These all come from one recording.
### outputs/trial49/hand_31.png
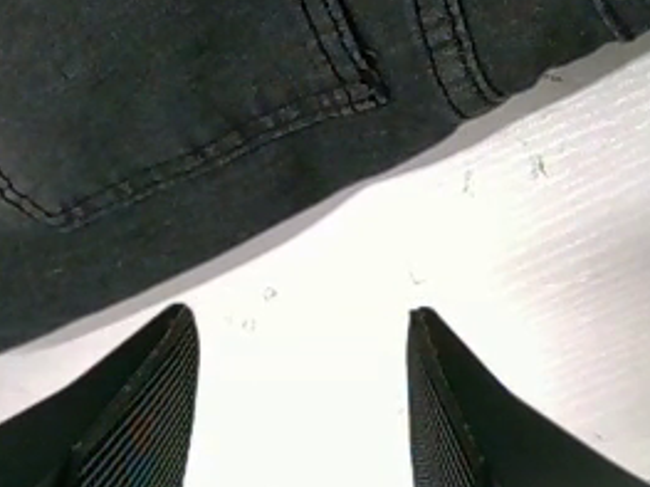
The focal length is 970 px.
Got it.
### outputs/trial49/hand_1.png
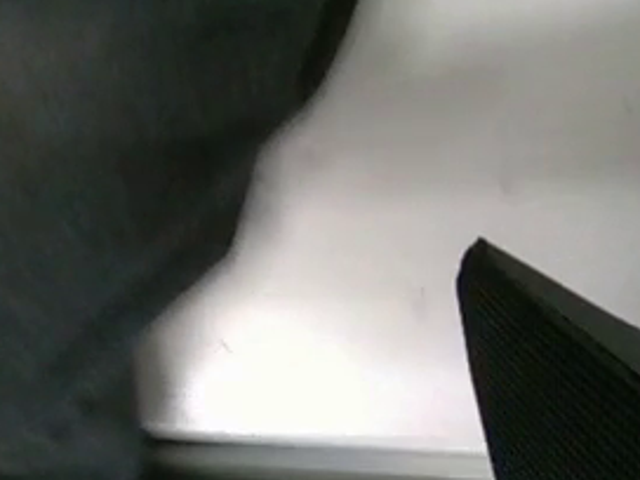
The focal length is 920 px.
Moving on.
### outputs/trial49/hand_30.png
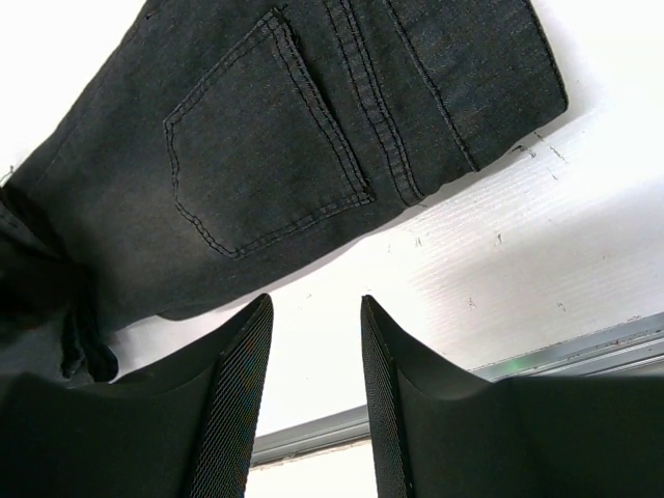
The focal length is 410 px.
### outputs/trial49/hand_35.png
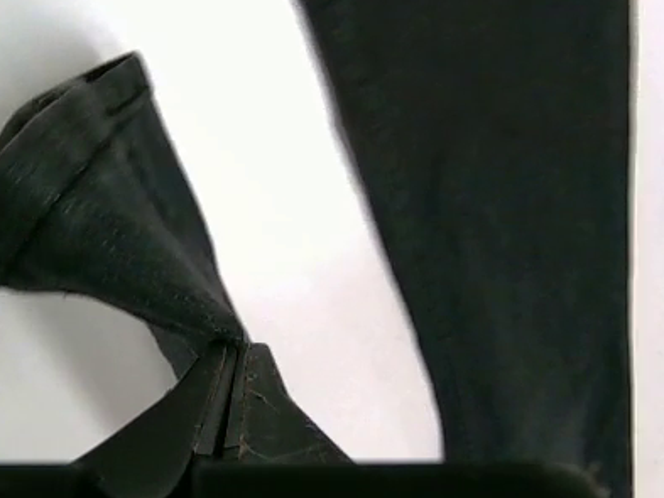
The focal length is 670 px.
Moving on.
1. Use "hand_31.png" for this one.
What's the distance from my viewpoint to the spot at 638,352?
About 28.0 cm.
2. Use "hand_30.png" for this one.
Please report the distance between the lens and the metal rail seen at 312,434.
Its depth is about 37.8 cm.
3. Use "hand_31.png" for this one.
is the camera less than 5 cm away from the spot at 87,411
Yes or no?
No
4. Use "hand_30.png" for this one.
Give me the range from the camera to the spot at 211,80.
25.5 cm from the camera.
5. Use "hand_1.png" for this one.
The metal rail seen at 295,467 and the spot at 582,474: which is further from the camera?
Looks like the metal rail seen at 295,467.
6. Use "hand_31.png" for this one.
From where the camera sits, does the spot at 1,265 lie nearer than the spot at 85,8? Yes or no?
No
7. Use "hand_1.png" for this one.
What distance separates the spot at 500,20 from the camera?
That's 19.8 cm.
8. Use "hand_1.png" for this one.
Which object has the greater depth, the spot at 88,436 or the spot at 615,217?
Probably the spot at 88,436.
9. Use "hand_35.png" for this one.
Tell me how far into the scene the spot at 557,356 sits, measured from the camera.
Somewhere near 49.3 cm.
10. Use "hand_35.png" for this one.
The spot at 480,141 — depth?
I'd estimate 41.5 cm.
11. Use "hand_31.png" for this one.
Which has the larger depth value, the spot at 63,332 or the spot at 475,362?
My answer is the spot at 63,332.
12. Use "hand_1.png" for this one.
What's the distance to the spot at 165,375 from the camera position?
Maybe 30.9 cm.
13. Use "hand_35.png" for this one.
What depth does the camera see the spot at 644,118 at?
Its depth is about 45.5 cm.
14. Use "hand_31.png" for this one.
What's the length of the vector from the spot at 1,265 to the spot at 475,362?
I'd say 23.3 cm.
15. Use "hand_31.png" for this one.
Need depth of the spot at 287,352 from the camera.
I'd estimate 32.3 cm.
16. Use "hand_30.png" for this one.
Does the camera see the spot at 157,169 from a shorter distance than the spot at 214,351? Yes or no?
No
